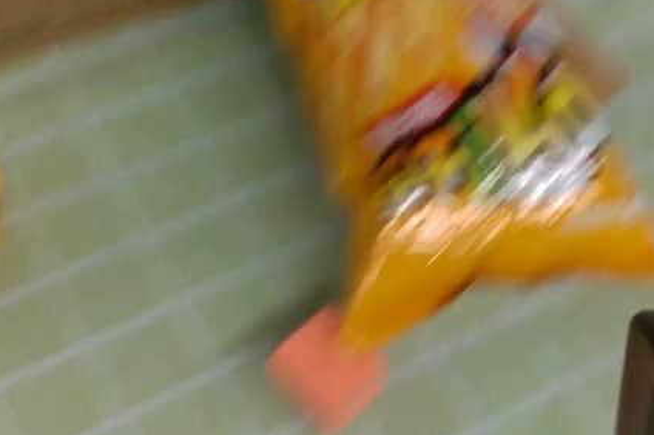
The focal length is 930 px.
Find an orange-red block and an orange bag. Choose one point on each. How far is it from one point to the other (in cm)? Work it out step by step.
Orange-red block: pixel (323, 369), depth ≈ 40.8 cm
Orange bag: pixel (463, 114), depth ≈ 41.6 cm
Offset in the image plane ≈ 12.8 cm
Depth offset = 41.6 - 40.8 = 0.8 cm
Distance = sqrt(offset in the image plane^2 + depth offset^2) = sqrt(12.8^2 + 0.8^2) = 12.8 cm
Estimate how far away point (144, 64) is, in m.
0.522
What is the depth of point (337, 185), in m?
0.424
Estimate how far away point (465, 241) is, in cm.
40.0
